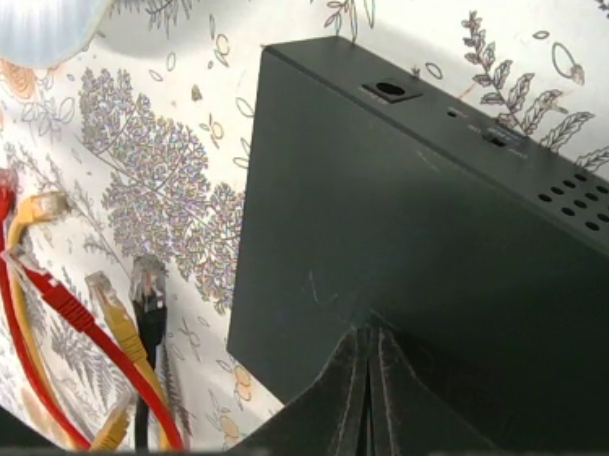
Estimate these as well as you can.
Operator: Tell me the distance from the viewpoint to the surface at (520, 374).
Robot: Around 120 mm.
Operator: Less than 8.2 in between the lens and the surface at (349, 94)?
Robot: yes
